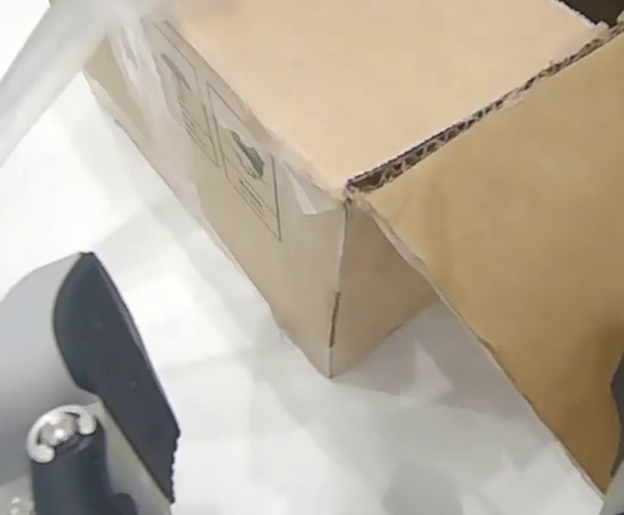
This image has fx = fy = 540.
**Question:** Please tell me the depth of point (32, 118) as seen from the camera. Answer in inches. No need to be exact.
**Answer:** 7 inches

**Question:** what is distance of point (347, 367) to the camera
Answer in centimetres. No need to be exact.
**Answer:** 27 centimetres

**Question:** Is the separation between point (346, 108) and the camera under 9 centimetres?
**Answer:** No

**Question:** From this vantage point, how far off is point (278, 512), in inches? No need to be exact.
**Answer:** 10 inches

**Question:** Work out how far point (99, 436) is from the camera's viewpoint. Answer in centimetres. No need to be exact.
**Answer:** 9 centimetres

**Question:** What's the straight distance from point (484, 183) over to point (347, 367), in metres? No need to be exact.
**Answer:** 0.16 metres

